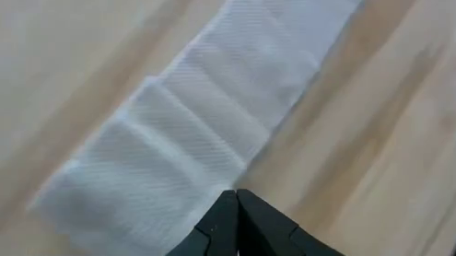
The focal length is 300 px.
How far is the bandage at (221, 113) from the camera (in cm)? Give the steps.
True size ~ 7.5 cm
Endpoints: (171, 65), (260, 150)
Apparent size = sqrt((260 - 171)**2 + (150 - 65)**2) = 123 px
Depth = focal length * true size / apparent size = 300 * 7.5 / 123 = 18.3 cm
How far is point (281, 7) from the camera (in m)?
0.201
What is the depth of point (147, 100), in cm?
17.3
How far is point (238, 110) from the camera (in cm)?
18.7
